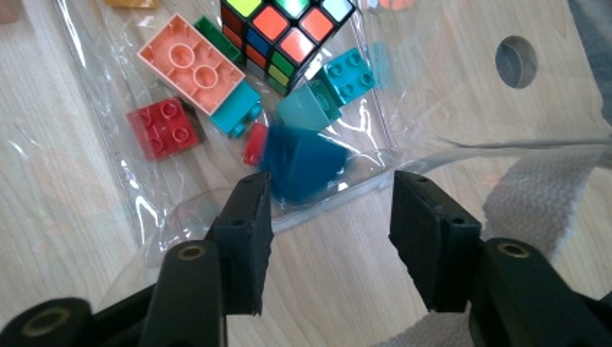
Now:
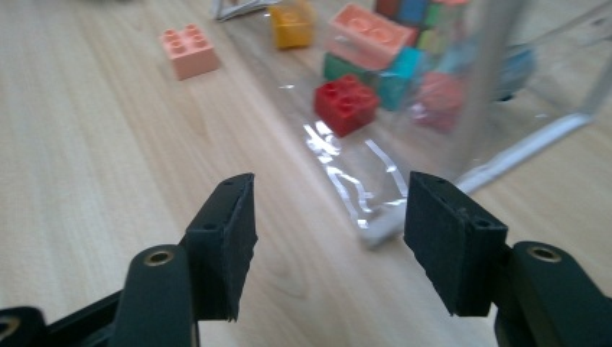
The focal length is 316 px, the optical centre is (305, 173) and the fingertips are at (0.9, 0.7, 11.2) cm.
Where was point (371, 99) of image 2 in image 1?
[186, 139]
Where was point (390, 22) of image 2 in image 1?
[222, 59]
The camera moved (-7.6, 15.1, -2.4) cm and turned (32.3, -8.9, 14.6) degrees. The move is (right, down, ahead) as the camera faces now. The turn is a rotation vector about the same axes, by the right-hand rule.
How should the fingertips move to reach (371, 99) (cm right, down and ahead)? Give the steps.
In image 1: (186, 139)
Lens distortion: small
With the camera's turn undone = (186, 139) rotated by (-32.3, 8.9, -14.6) degrees = (248, 353)
Disparity in y = 353 - 99 = 254 px
Pixels from centre = 353 - 173 = 180 px
Depth = (focal length * move down - pixels from centre * move ahead) / disparity = (316 * 15.1 - 180 * (-2.4)) / 254 = (4771.6 - (-432)) / 254 = 5203.6 / 254 = 20.5 cm
Right of the camera = (x - centre x) * depth / focal length = (371 - 305) * 20.5 / 316 = 4.3 cm
Down from the camera = (y - centre y) * depth / focal length = (99 - 173) * 20.5 / 316 = -4.8 cm
From the fingertips = (right, down, depth) - fingertips = (4.3, -4.8, 20.5) - (0.9, 0.7, 11.2) = (3.4, -5.5, 9.3) cm
Is that point where the fingertips would close? no
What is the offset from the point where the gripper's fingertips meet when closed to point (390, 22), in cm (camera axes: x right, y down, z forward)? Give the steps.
In image 1: (222, 59)
Lens distortion: small
With the camera's turn undone = (222, 59) rotated by (-32.3, 8.9, -14.6) degrees = (273, 259)
Disparity in y = 259 - 22 = 237 px
Pixels from centre = 259 - 173 = 86 px
Depth = (focal length * move down - pixels from centre * move ahead) / disparity = (316 * 15.1 - 86 * (-2.4)) / 237 = (4771.6 - (-206.4)) / 237 = 4978 / 237 = 21.0 cm
Right of the camera = (x - centre x) * depth / focal length = (390 - 305) * 21.0 / 316 = 5.6 cm
Down from the camera = (y - centre y) * depth / focal length = (22 - 173) * 21.0 / 316 = -10.0 cm
From the fingertips = (right, down, depth) - fingertips = (5.6, -10.0, 21.0) - (0.9, 0.7, 11.2) = (4.7, -10.7, 9.8) cm
Is that point where the fingertips would close? no
